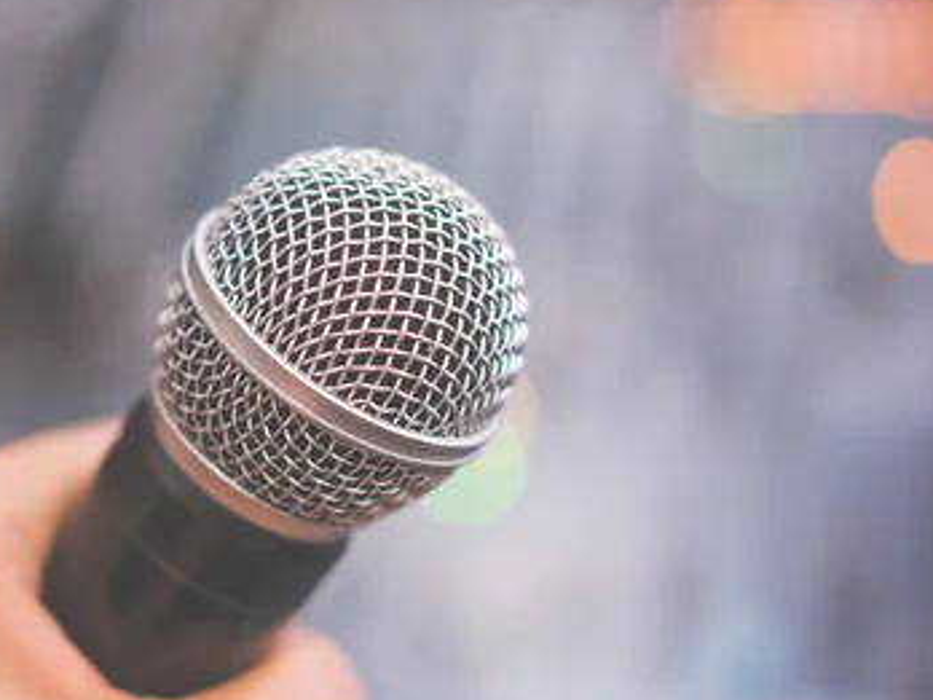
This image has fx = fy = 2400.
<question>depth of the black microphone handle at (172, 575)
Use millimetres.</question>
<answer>The depth is 346 mm.</answer>
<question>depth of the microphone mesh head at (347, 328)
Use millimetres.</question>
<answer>The depth is 330 mm.</answer>
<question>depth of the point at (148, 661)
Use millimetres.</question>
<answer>The depth is 360 mm.</answer>
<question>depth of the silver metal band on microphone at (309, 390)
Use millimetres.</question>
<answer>The depth is 327 mm.</answer>
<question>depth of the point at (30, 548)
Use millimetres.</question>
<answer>The depth is 378 mm.</answer>
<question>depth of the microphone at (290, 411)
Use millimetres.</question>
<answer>The depth is 328 mm.</answer>
